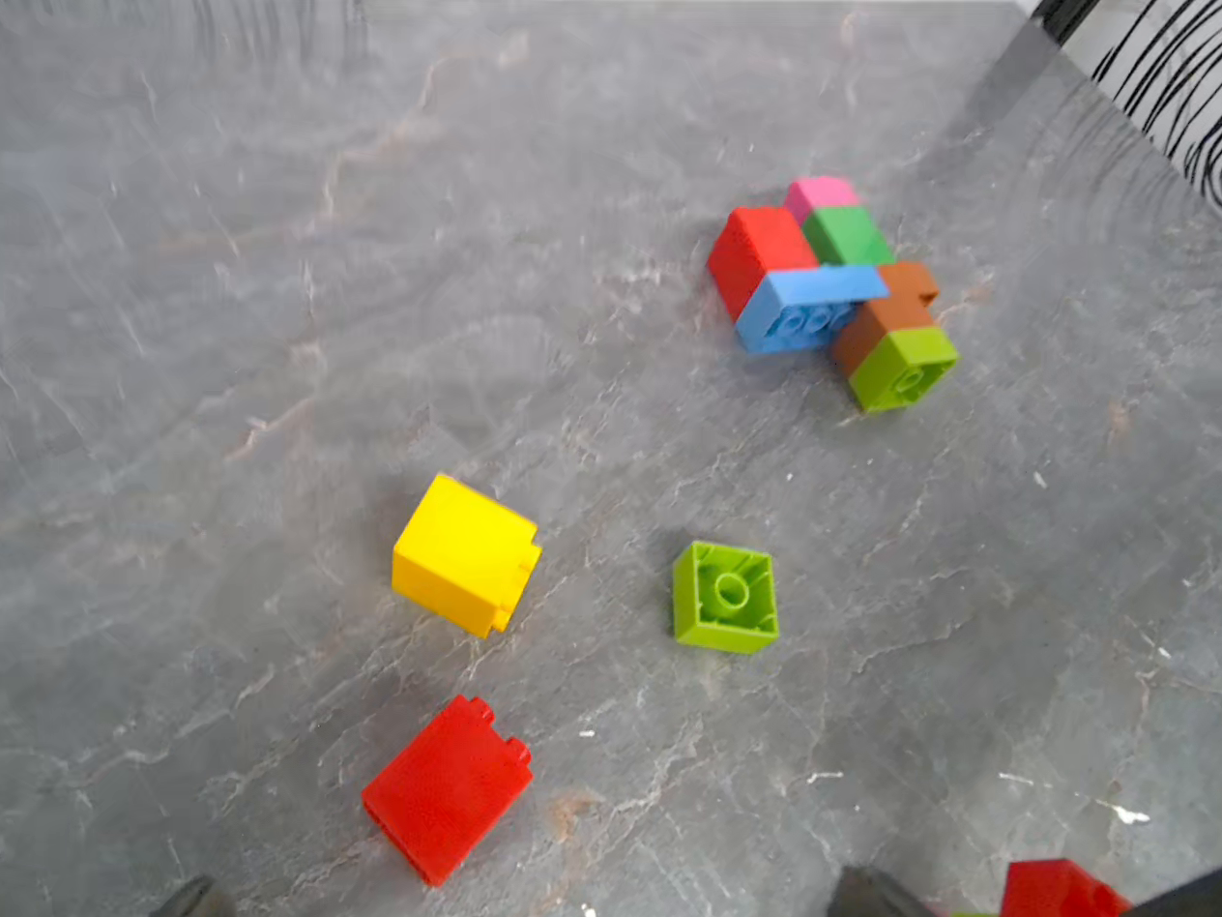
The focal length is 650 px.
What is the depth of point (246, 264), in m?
0.283
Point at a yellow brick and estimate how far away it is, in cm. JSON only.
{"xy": [469, 555], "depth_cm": 21.4}
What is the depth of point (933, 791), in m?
0.247
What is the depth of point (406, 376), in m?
0.277
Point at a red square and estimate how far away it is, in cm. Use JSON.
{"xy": [456, 777], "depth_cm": 18.5}
